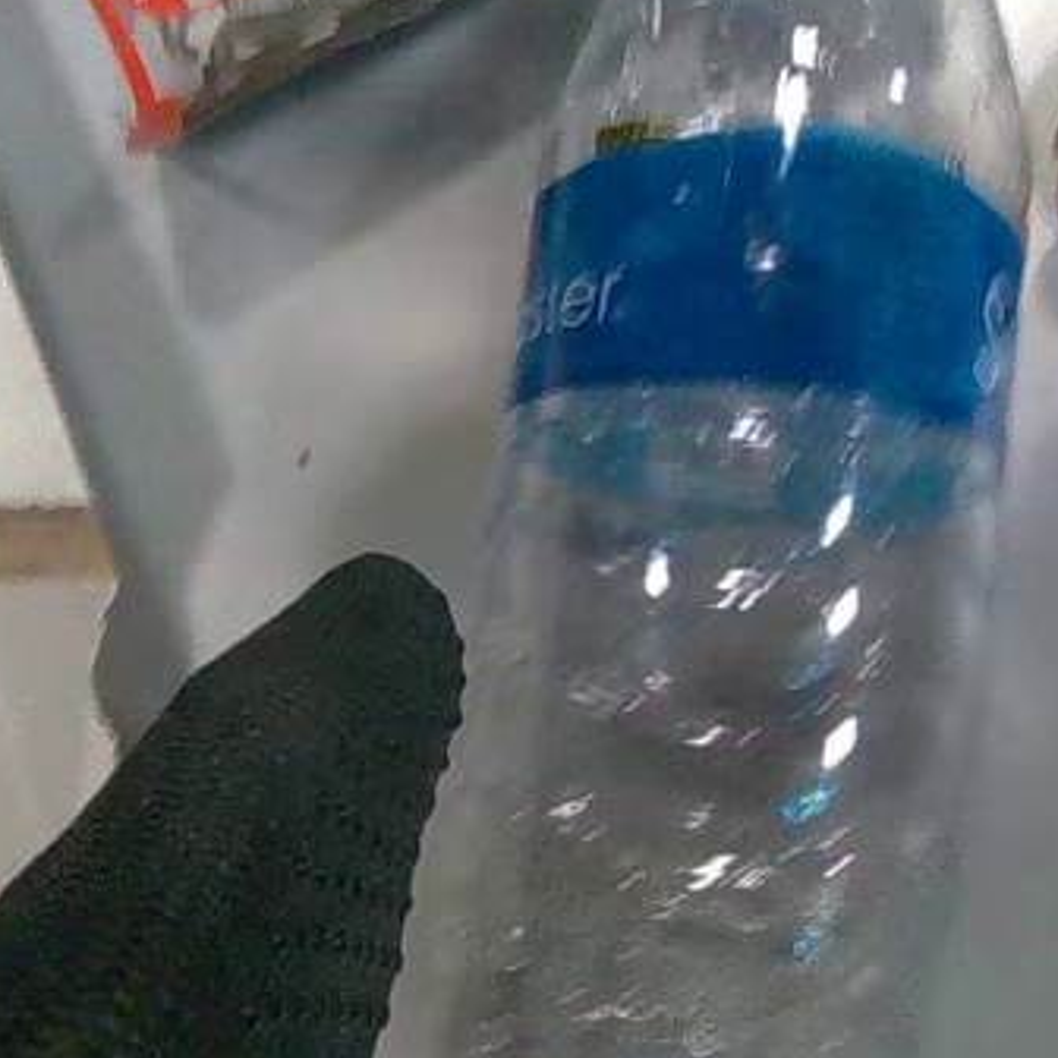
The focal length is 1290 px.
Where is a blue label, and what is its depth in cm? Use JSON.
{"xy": [832, 262], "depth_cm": 11.8}
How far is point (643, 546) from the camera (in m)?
0.126
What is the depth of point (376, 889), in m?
0.080
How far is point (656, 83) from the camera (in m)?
0.130
